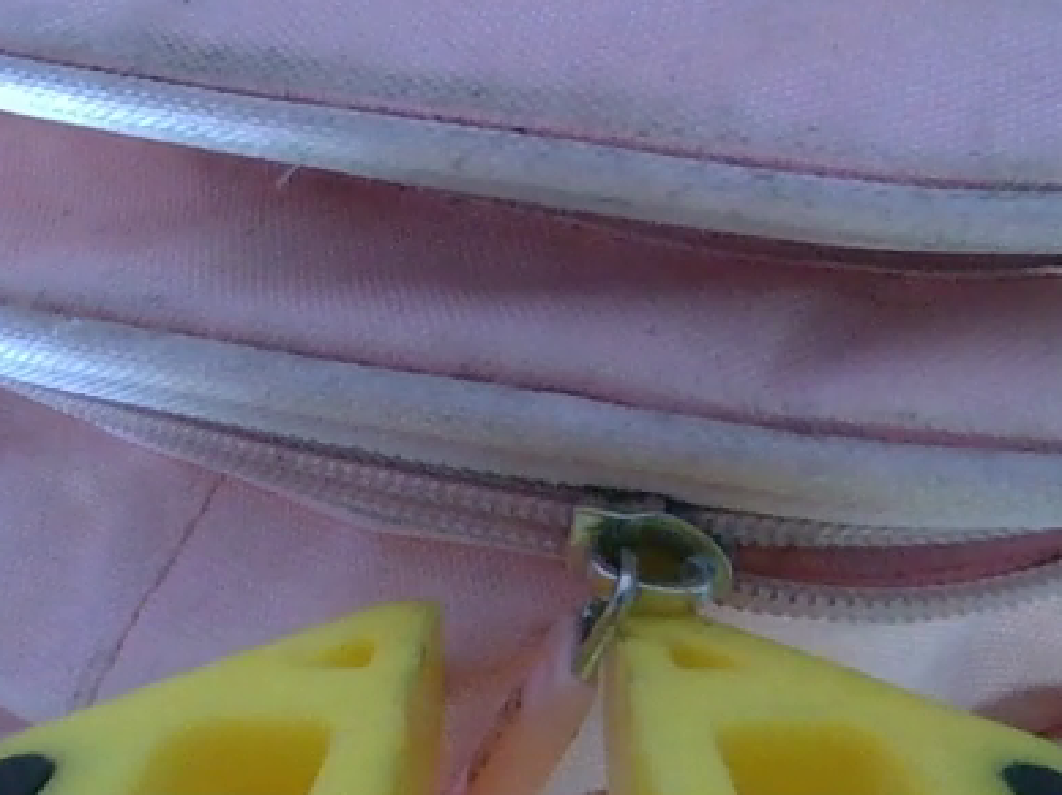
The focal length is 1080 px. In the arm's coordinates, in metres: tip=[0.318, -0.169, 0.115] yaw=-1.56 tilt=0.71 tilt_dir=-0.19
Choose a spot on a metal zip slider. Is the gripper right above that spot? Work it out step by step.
Metal zip slider: at (642, 558)
Spot straight below the gripper: (518, 583)
Error right in the picture: about 0.009 m
Error up in the picture: about 0.003 m
Picture right, in the arm's axes = (cos(yaw), sin(yaw)) = (cos(-1.56), sin(-1.56)) = (0.011, -1.000)
Picture up, in the arm's axes = (-sin(yaw), cos(yaw)) = (1.000, 0.011)
Move = error right * picture right + error up * picture up = 0.009 * (0.011, -1.000) + 0.003 * (1.000, 0.011) = (0.003, -0.009) m
New position = tip + move = (0.318, -0.169) + (0.003, -0.009) = (0.321, -0.178) m
Length of the move = sqrt(0.003^2 + (-0.009)^2) = 0.009 m
Lined up (within 0.02 m)? 0.009 < 0.02, so yes
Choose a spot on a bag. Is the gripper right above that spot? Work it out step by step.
Bag: at (511, 6)
Spot straight below the gripper: (518, 583)
Error right in the picture: about -0.005 m
Error up in the picture: about 0.045 m
Picture right, in the arm's axes = (cos(yaw), sin(yaw)) = (cos(-1.56), sin(-1.56)) = (0.011, -1.000)
Picture up, in the arm's axes = (-sin(yaw), cos(yaw)) = (1.000, 0.011)
Move = error right * picture right + error up * picture up = -0.005 * (0.011, -1.000) + 0.045 * (1.000, 0.011) = (0.045, 0.005) m
New position = tip + move = (0.318, -0.169) + (0.045, 0.005) = (0.363, -0.164) m
Length of the move = sqrt(0.045^2 + 0.005^2) = 0.045 m
Lined up (within 0.02 m)? 0.045 >= 0.02, so no
